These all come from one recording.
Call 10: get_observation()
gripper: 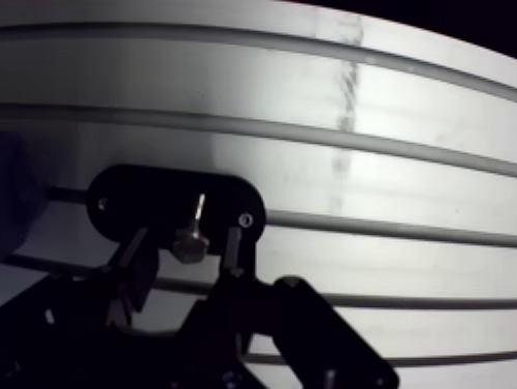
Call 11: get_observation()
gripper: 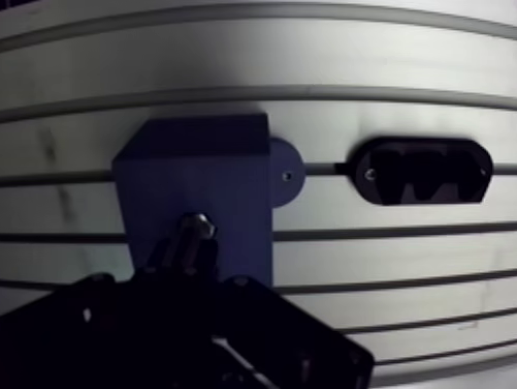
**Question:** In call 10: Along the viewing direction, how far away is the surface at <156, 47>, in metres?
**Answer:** 0.206 m

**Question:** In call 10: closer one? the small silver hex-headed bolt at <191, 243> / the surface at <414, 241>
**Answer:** the small silver hex-headed bolt at <191, 243>

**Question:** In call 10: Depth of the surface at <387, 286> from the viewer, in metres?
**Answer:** 0.242 m

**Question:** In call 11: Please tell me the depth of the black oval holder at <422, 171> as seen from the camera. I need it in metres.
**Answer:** 0.223 m

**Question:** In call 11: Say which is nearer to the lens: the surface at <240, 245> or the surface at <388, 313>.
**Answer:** the surface at <240, 245>

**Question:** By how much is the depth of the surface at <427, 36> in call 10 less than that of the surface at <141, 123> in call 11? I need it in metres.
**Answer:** 0.032 m

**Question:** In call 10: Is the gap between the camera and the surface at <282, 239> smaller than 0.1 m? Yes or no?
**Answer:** no

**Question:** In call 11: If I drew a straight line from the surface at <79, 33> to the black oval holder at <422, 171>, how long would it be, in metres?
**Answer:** 0.229 m

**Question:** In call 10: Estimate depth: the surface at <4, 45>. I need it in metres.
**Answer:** 0.200 m

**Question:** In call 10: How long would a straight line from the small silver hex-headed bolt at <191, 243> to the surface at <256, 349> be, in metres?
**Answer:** 0.112 m

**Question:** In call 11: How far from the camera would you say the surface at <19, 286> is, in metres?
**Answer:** 0.307 m

